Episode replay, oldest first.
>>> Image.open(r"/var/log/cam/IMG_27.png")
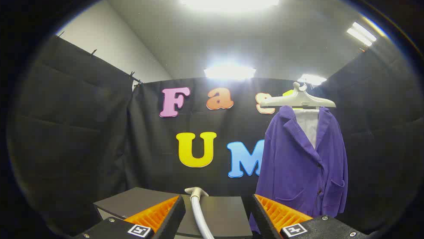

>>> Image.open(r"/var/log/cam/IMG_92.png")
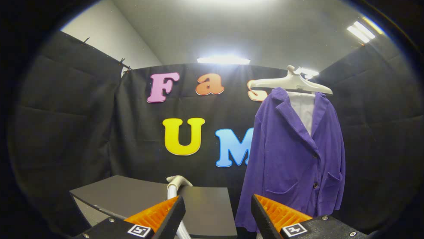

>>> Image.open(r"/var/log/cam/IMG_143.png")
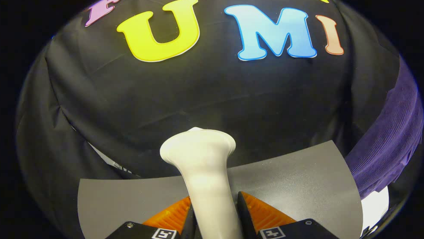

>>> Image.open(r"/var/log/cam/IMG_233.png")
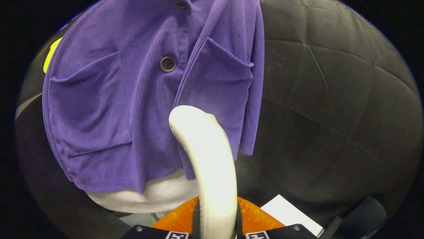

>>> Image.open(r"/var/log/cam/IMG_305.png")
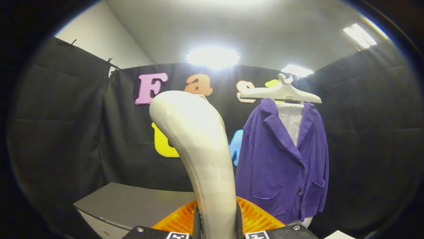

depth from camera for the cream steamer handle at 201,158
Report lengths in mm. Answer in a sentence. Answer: It's roughly 104 millimeters from the lens.
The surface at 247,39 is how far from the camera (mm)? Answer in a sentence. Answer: The depth is 2009 millimeters.
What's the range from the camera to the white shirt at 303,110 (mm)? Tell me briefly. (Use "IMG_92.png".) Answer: 443 millimeters or so.
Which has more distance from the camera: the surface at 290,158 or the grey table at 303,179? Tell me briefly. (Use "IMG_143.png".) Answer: the surface at 290,158
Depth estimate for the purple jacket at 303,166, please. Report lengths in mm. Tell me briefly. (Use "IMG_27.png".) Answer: Roughly 411 millimeters from the viewpoint.
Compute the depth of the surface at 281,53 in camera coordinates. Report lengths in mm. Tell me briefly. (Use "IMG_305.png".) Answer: About 2279 millimeters.
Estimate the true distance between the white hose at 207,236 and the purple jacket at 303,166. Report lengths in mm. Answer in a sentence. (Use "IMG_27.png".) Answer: It's about 423 millimeters.
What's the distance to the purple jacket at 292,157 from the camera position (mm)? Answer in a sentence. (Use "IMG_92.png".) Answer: The depth is 391 millimeters.
